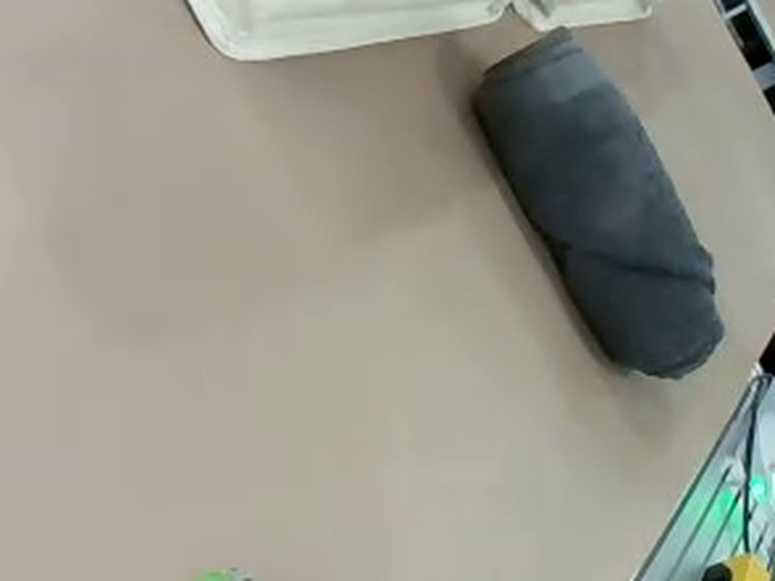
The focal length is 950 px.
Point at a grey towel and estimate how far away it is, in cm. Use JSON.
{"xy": [600, 203], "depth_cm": 51.9}
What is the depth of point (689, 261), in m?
0.534
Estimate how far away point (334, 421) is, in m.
0.373
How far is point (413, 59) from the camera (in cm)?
51.5
